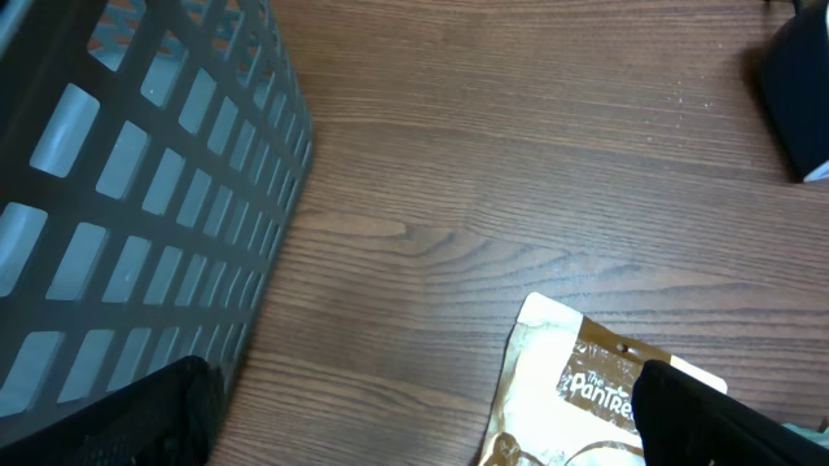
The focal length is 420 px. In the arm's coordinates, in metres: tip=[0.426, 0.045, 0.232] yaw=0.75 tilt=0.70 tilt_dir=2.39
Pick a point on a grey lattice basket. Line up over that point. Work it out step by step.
Grey lattice basket: at (157, 128)
Where the gripper would land: (433, 352)
Offset right in the image ≈ -0.103 m
Offset up in the image ≈ 0.089 m
Image right, in the arm's axes = (cos(yaw), sin(yaw)) = (cos(0.75), sin(0.75)) = (0.732, 0.682)
Image up, in the arm's axes = (-sin(yaw), cos(yaw)) = (-0.682, 0.732)
Move = offset right * image right + offset up * image up = -0.103 * (0.732, 0.682) + 0.089 * (-0.682, 0.732) = (-0.136, -0.005) m
Goal = tip + move = (0.426, 0.045) + (-0.136, -0.005) = (0.290, 0.040) m
Distance to move = sqrt((-0.136)^2 + (-0.005)^2) = 0.136 m
Lined up already (within 0.02 m)? 0.136 >= 0.02, so no
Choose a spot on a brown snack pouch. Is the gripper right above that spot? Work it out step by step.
Brown snack pouch: at (562, 409)
Where the gripper would land: (433, 352)
Offset right in the image ≈ 0.095 m
Offset up in the image ≈ -0.041 m
Image right, in the arm's axes = (cos(yaw), sin(yaw)) = (cos(0.75), sin(0.75)) = (0.732, 0.682)
Image up, in the arm's axes = (-sin(yaw), cos(yaw)) = (-0.682, 0.732)
Move = offset right * image right + offset up * image up = 0.095 * (0.732, 0.682) + (-0.041) * (-0.682, 0.732) = (0.098, 0.035) m
Goal = tip + move = (0.426, 0.045) + (0.098, 0.035) = (0.524, 0.080) m
Distance to move = sqrt(0.098^2 + 0.035^2) = 0.104 m
Lined up (within 0.02 m)? 0.104 >= 0.02, so no
